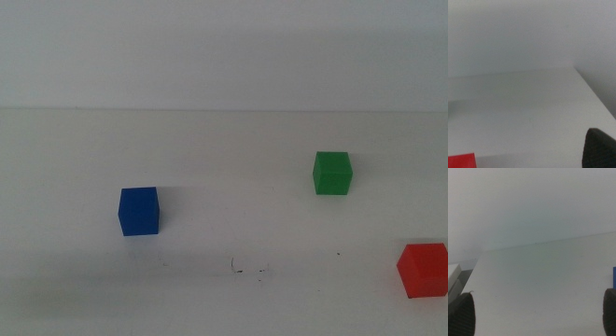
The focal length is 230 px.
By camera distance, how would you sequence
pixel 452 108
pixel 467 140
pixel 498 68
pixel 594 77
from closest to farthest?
pixel 467 140 < pixel 452 108 < pixel 498 68 < pixel 594 77

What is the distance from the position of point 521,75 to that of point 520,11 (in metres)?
0.172

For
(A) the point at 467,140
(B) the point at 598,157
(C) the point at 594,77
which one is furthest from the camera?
(C) the point at 594,77

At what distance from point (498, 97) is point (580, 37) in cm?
27.3

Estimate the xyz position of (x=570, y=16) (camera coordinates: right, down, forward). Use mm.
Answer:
(96, -169, 612)

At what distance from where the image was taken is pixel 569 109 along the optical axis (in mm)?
488

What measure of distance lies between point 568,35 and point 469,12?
0.260 m

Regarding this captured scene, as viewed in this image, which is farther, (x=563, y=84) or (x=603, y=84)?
(x=603, y=84)

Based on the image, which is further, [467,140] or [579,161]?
[467,140]

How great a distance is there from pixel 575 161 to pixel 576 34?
1.217ft

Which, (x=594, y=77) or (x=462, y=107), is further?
(x=594, y=77)

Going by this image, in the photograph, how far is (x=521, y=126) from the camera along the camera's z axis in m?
0.438

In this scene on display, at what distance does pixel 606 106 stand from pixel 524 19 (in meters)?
0.371

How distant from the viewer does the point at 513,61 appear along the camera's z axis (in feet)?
2.082

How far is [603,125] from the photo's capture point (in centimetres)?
44.1

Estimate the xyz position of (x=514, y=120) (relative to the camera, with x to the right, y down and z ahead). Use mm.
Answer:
(-33, 71, 456)

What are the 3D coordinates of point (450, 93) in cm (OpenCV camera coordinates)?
(-20.3, 2.3, 56.6)

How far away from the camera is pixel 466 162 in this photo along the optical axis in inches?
10.81

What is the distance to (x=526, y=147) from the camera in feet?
1.258

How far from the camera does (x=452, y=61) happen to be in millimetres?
603

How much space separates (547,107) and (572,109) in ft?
0.158

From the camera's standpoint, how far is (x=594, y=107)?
0.498 meters

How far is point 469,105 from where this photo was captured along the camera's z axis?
508 millimetres
